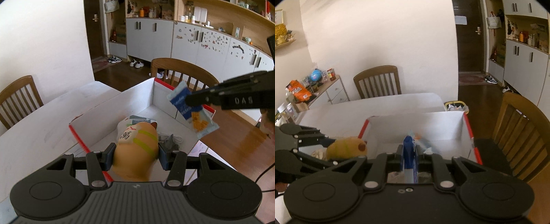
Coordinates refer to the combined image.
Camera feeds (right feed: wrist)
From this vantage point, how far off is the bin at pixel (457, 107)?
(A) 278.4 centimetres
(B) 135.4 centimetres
(B)
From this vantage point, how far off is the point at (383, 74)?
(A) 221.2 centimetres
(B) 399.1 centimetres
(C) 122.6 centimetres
(C)
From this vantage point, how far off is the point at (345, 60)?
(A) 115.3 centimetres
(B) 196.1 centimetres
(A)
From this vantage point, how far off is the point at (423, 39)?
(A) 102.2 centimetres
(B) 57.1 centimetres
(A)
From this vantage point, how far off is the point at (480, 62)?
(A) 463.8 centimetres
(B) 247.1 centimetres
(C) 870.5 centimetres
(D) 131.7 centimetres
(B)
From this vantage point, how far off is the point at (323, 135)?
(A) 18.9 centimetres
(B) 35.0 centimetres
(A)
